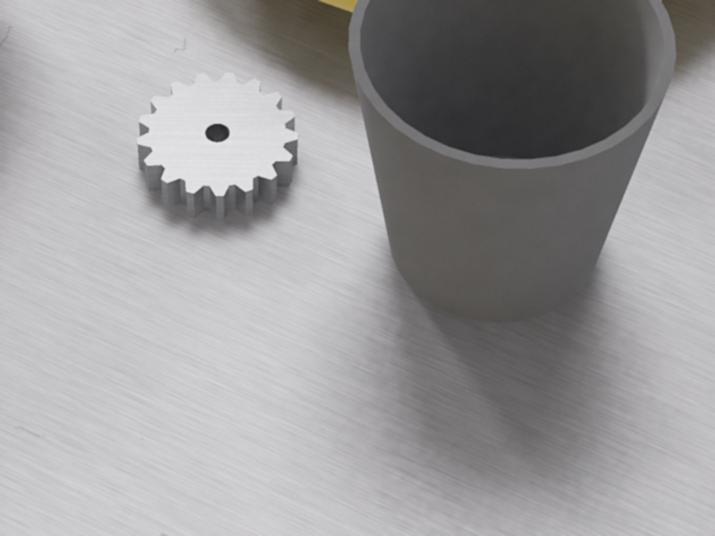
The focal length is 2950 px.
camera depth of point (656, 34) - 784mm
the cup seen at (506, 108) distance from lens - 844mm
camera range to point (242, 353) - 816mm
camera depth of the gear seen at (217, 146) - 846mm
